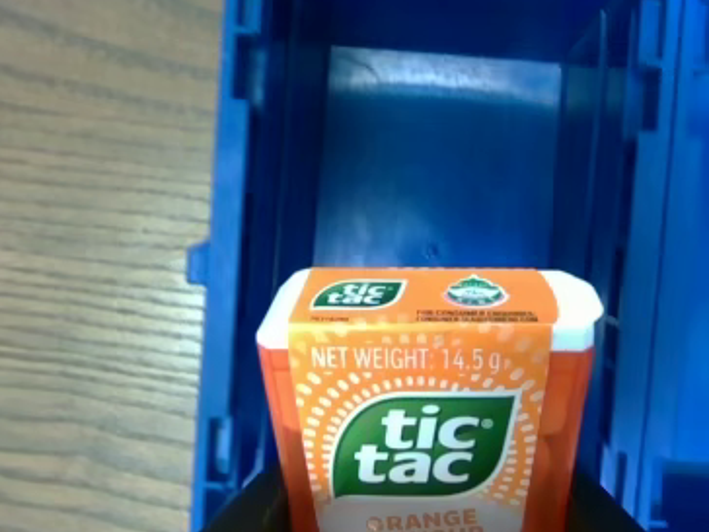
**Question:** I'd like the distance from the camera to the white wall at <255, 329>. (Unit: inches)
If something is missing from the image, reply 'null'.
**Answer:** null

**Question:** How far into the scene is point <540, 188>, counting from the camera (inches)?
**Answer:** 8 inches

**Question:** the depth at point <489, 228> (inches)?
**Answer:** 8 inches

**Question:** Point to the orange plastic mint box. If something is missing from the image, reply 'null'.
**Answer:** <435, 429>

